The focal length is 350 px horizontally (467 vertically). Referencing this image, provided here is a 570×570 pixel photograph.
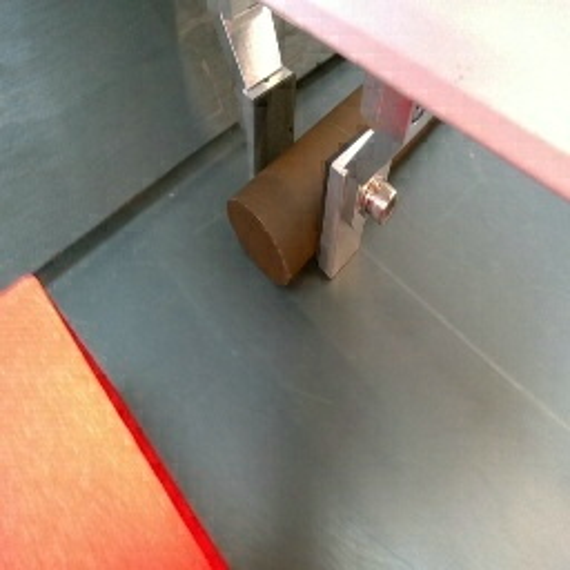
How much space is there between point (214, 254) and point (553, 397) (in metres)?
0.129

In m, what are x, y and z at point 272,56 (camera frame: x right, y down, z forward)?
(-0.002, -0.073, 0.146)

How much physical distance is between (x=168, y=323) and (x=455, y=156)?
0.492 feet

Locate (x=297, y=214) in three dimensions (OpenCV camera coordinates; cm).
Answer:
(0.7, -2.1, 13.6)

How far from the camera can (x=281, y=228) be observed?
13.3 cm

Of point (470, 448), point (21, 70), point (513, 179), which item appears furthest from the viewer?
point (513, 179)

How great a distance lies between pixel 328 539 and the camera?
9.9 centimetres

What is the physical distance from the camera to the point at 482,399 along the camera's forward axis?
117 millimetres

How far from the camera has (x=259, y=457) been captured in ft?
0.358

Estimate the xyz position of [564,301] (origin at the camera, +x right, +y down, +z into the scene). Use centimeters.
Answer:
(11.1, 0.4, 13.4)

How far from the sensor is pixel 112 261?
0.478 ft

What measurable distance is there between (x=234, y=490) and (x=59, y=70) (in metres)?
0.136

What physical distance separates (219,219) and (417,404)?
9.8 centimetres

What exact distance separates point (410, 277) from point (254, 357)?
67 millimetres

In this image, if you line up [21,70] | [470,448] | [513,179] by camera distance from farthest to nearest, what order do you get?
[513,179]
[21,70]
[470,448]

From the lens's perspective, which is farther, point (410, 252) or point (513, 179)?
point (513, 179)

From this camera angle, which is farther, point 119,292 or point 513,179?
point 513,179

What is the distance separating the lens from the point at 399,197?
16.1 cm

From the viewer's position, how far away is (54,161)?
13.6 cm

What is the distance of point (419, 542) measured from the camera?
98mm

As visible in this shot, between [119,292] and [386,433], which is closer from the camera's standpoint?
[386,433]

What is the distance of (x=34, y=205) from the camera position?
0.134 m

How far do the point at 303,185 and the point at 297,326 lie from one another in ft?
0.139
